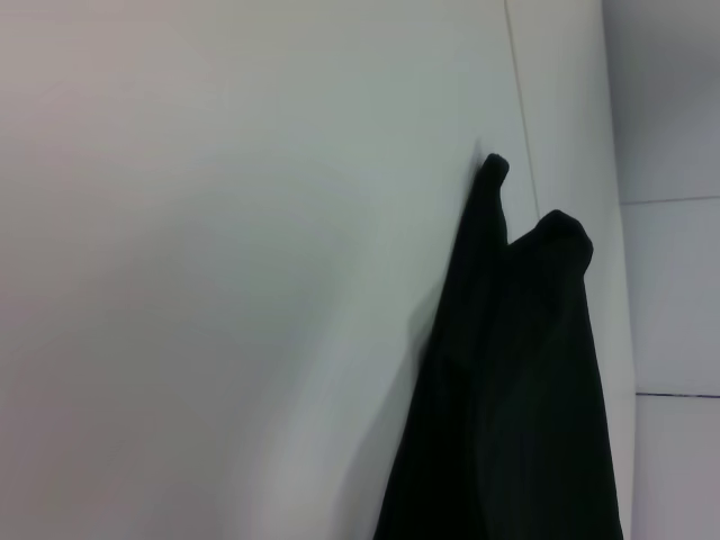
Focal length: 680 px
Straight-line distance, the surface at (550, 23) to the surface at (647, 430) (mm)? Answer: Around 879mm
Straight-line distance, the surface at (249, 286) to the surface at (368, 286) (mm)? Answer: Around 63mm
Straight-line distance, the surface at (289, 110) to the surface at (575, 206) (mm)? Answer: Around 511mm
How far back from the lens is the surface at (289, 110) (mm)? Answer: Around 161mm
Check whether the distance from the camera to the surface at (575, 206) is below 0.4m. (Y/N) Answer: N
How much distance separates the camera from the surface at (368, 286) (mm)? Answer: Around 201mm
